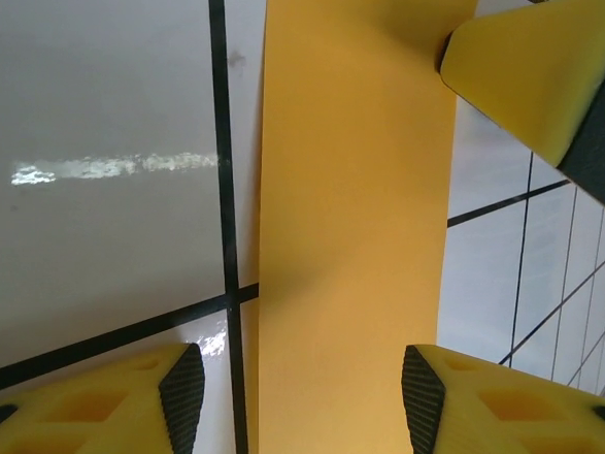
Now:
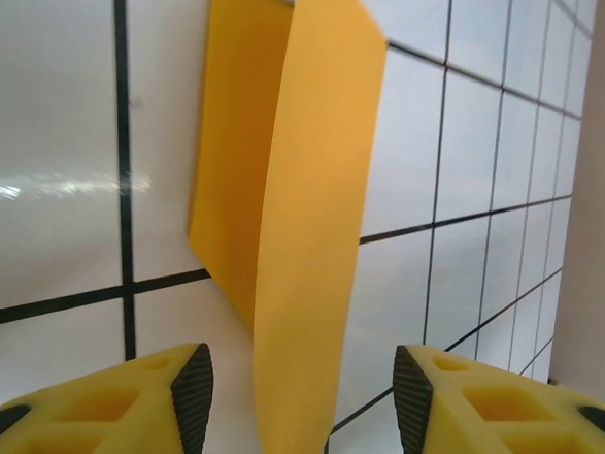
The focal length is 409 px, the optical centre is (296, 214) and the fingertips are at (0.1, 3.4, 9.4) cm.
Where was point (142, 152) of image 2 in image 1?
[244, 122]
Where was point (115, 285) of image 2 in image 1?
[220, 294]
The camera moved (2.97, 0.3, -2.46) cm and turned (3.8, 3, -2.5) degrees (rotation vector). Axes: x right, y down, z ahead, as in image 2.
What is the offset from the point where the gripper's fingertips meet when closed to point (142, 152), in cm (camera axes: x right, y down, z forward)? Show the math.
In image 1: (244, 122)
Lens distortion: small
Without the rotation = (244, 122) rotated by (-3.8, -3, 2.5) degrees = (226, 147)
Parallax in x = 226 − 142 = 84 px
Pixels from centre = 226 − 296 = -70 px
Depth = (focal length × move right − pixels from centre × move ahead) / parallax = (409 × 2.97 − (-70) × (-2.46)) / 84 = (1214.73 − 172.2) / 84 = 1042.53 / 84 = 12.4 cm
Right of the camera = (x − centre x) × depth / focal length = (142 − 296) × 12.4 / 409 = -4.7 cm
Down from the camera = (y − centre y) × depth / focal length = (152 − 214) × 12.4 / 409 = -1.9 cm
Offset = (right, down, depth) − fingertips = (-4.7, -1.9, 12.4) − (0.1, 3.4, 9.4) = (-4.8, -5.3, 3.0) cm
Between the fingers? no
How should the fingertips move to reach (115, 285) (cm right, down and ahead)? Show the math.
In image 1: (220, 294)
Lens distortion: small
Without the rotation = (220, 294) rotated by (-3.8, -3, 2.5) degrees = (192, 320)
Parallax in x = 192 − 115 = 77 px
Pixels from centre = 192 − 296 = -104 px
Depth = (focal length × move right − pixels from centre × move ahead) / parallax = (409 × 2.97 − (-104) × (-2.46)) / 77 = (1214.73 − 255.84) / 77 = 958.89 / 77 = 12.5 cm
Right of the camera = (x − centre x) × depth / focal length = (115 − 296) × 12.5 / 409 = -5.5 cm
Down from the camera = (y − centre y) × depth / focal length = (285 − 214) × 12.5 / 409 = 2.2 cm
Offset = (right, down, depth) − fingertips = (-5.5, 2.2, 12.5) − (0.1, 3.4, 9.4) = (-5.6, -1.2, 3.1) cm
Between the fingers? no
